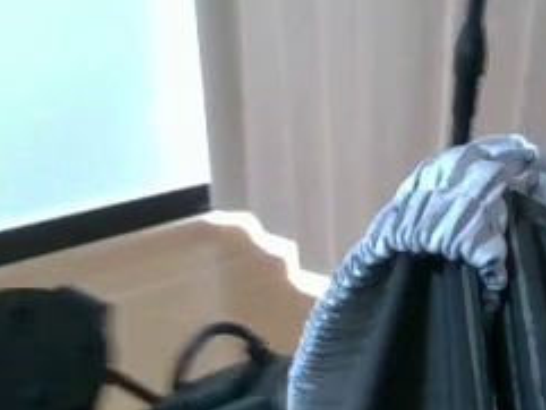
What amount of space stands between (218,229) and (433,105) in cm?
111.9

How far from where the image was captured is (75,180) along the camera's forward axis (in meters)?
1.994

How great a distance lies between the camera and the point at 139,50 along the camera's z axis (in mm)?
1919

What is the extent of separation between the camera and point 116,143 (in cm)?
200.2

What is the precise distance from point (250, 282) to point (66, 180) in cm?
52.3

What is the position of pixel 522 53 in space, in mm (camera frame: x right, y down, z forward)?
(309, -189, 880)

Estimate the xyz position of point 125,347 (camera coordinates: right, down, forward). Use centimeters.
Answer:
(-30.9, 31.6, 169.0)

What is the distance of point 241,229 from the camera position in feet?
6.916

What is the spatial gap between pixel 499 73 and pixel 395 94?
0.863 feet

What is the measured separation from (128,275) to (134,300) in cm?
10.9

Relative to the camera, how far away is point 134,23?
1884 millimetres

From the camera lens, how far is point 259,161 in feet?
6.367

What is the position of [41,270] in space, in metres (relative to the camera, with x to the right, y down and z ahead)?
(-0.558, 0.170, 1.984)

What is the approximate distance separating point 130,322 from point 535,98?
1.167 meters

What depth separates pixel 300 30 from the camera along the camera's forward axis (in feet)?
4.708

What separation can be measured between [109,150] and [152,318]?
469 mm

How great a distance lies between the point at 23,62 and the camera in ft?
6.024

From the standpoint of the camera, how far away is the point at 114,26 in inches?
73.54
